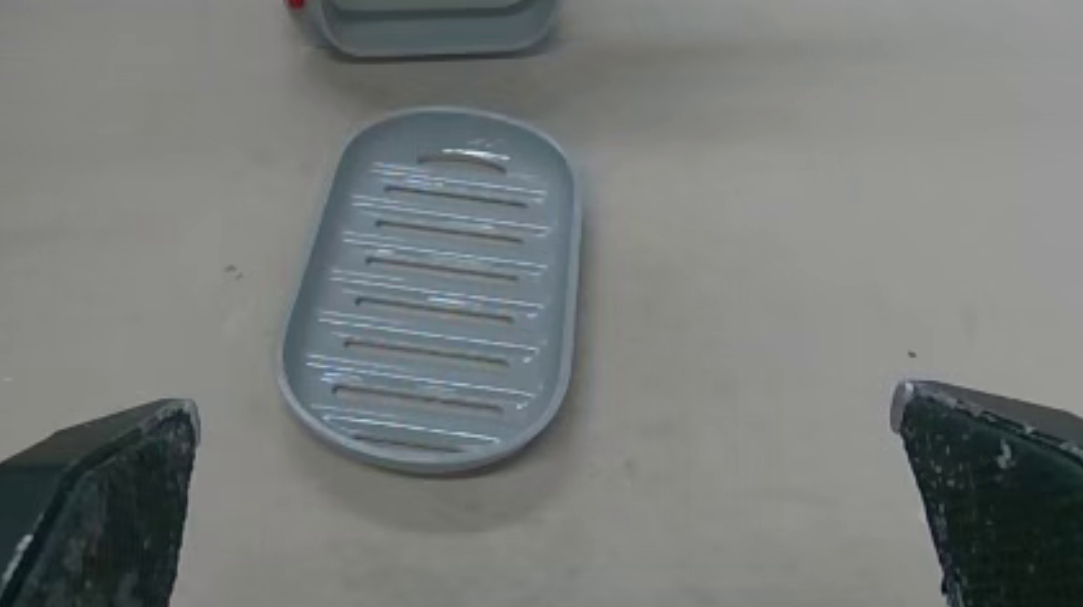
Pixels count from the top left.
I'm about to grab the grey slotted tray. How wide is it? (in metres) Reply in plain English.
I'd say 0.056 m.
